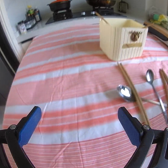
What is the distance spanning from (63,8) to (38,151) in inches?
39.08

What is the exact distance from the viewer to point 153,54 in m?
0.33

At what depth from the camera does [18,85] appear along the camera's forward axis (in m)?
0.26

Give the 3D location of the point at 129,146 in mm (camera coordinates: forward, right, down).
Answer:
(141, 96, 128)

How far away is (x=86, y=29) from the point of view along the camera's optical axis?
52.5cm

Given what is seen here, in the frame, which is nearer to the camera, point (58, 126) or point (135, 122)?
point (135, 122)

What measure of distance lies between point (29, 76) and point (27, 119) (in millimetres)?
258

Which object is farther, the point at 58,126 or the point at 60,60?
the point at 60,60

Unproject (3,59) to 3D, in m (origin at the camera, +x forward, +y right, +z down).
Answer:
(0.547, -0.678, -0.208)

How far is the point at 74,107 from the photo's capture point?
212 mm

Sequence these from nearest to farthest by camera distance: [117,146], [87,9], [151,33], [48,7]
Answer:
1. [117,146]
2. [151,33]
3. [48,7]
4. [87,9]

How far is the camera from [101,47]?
351 mm

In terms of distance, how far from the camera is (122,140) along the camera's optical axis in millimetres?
152

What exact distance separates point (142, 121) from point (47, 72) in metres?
0.31

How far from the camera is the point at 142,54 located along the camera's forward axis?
32.7 centimetres

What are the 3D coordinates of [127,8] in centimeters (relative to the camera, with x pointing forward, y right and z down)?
(81.0, 60.2, -98.7)

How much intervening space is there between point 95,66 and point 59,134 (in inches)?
8.89

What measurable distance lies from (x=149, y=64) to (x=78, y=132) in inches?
13.32

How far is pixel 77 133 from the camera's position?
0.565 feet

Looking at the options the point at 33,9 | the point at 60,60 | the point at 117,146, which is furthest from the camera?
the point at 33,9

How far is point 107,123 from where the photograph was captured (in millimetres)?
181

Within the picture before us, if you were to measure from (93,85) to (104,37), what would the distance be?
0.18m

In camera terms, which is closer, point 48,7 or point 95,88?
point 95,88
